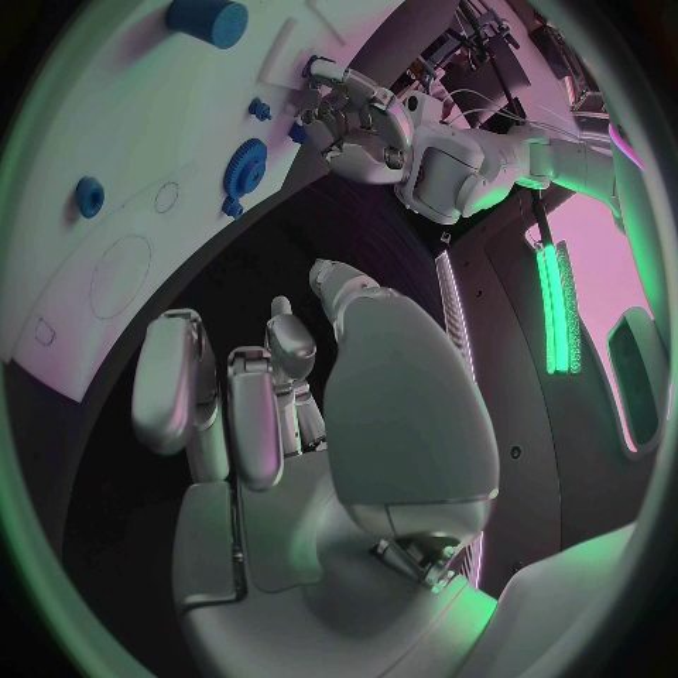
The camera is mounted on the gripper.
Depth to the gear at (249, 161), please. Roughly is fine. Not visible? Then just say "None".

16 centimetres.

